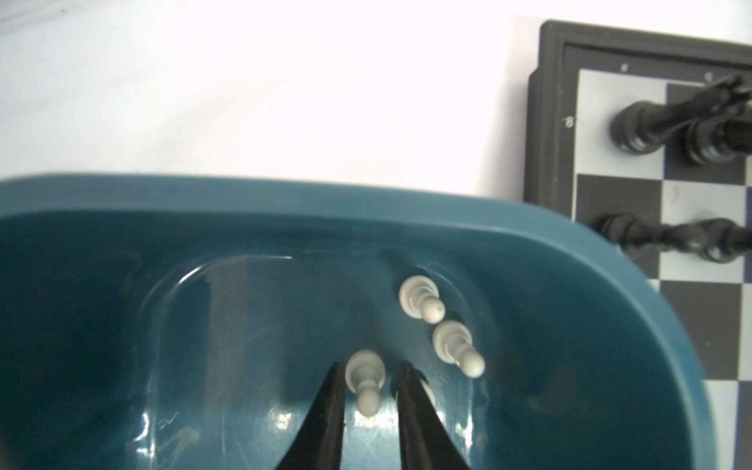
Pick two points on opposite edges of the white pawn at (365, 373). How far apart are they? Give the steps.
Physical span ≈ 2.3 cm
Edge pixels: (365, 349), (365, 416)
Span in the image = 416 − 349 = 67 px
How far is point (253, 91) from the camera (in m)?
0.108
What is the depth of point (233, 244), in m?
0.099
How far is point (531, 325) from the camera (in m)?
0.083
